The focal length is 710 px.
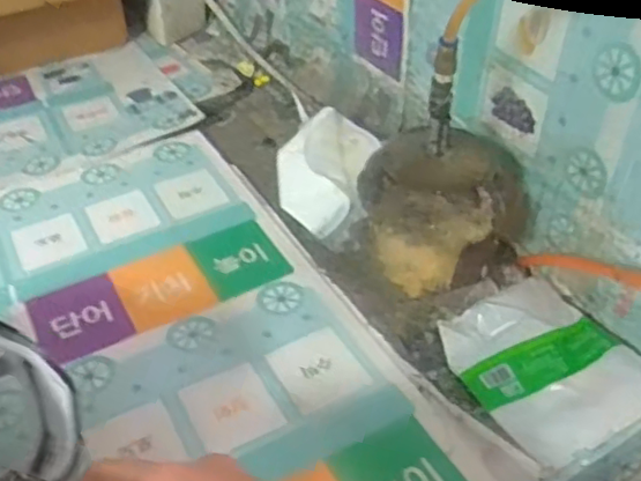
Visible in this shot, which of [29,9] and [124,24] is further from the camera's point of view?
[124,24]

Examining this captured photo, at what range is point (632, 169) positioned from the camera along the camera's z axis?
1.649 ft

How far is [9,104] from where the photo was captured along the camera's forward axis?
0.890m

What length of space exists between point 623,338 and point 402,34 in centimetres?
33.7

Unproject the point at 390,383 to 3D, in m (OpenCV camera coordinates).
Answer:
(0.052, 0.105, 0.525)

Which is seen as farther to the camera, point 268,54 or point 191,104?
point 268,54

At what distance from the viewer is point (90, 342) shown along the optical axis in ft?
1.853

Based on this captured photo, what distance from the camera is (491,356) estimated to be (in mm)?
540

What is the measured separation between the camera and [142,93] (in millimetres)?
885

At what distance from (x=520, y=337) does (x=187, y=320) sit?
26.5 centimetres

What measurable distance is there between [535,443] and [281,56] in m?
0.594

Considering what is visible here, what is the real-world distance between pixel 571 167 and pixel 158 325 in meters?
0.350

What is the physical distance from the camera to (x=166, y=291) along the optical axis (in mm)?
608

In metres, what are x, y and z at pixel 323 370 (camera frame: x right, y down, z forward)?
(0.003, 0.098, 0.538)

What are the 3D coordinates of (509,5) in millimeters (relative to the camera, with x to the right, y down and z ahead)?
(146, -181, 550)

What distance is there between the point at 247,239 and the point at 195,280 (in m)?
0.069

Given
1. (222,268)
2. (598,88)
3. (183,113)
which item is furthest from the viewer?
(183,113)

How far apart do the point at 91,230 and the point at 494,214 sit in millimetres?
376

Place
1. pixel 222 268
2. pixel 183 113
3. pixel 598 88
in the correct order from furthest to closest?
pixel 183 113 > pixel 222 268 > pixel 598 88

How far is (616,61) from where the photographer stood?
1.579 ft

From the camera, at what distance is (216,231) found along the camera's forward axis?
2.194 feet

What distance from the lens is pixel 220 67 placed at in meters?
0.942

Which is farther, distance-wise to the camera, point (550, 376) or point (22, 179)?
point (22, 179)
